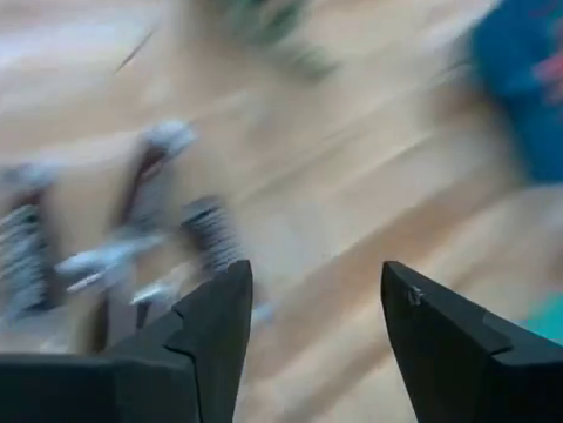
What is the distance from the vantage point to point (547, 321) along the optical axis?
0.34 metres

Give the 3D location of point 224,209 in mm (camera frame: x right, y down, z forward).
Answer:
(-39, -1, 261)

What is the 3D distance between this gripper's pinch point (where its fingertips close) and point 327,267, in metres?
0.18

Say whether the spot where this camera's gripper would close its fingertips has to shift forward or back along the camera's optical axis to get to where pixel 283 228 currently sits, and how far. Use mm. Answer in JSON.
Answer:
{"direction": "forward", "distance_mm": 165}

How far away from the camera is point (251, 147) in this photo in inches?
10.84

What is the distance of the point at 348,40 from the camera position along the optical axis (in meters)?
0.32

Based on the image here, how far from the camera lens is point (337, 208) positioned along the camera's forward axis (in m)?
0.29

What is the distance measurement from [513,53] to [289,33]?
19.9cm

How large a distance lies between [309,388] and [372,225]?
0.13 meters

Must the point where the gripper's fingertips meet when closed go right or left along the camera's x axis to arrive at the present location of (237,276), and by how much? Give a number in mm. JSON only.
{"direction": "left", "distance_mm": 22}

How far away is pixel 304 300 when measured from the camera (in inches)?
10.69

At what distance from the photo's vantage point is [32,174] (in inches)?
8.69

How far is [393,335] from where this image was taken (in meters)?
0.10

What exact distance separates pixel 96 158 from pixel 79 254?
0.06 m

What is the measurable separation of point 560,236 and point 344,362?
10.95 inches

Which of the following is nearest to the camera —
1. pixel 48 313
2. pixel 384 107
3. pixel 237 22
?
pixel 48 313

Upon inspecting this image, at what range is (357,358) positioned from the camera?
28.0cm

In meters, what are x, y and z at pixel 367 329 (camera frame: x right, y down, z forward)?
(0.065, 0.089, 0.286)

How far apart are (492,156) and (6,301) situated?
1.317 ft

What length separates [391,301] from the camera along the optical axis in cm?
9.6

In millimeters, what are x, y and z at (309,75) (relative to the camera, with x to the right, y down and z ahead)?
(22, -108, 302)

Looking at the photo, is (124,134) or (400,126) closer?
(124,134)

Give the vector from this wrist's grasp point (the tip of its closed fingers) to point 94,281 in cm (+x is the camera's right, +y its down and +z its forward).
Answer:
(-12.1, 2.1, 11.3)

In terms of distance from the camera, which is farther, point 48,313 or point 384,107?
point 384,107

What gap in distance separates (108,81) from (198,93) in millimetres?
58

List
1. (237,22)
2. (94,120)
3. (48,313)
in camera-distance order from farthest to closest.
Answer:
(237,22), (94,120), (48,313)

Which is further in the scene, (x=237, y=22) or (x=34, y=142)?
(x=237, y=22)
